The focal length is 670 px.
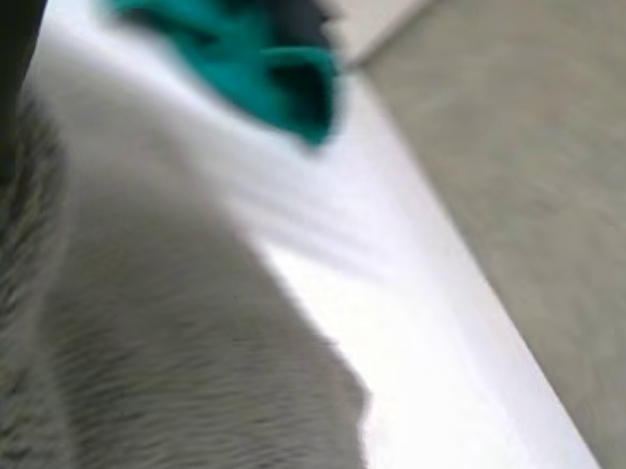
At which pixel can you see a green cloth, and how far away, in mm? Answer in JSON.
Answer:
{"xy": [208, 31], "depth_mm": 470}

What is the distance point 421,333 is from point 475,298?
202 millimetres

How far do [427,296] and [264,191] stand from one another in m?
0.185

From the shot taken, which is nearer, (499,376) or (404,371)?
(404,371)

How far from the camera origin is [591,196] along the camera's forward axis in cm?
70.6

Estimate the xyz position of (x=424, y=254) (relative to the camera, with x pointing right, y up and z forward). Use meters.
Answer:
(0.104, -0.018, 0.623)

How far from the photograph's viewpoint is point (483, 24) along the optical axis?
0.856 meters

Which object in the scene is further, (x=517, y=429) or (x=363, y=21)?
(x=363, y=21)

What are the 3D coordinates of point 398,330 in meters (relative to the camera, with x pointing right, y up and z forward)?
(0.058, -0.065, 0.458)

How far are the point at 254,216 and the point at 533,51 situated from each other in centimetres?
54.1

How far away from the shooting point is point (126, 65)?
0.404 meters

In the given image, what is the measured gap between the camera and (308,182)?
1.669 feet

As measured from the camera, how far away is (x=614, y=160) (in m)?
0.699

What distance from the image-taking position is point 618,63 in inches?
28.53

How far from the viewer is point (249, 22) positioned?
18.92 inches

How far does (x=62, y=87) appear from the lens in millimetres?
339

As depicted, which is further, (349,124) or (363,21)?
(363,21)

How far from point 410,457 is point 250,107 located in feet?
0.850
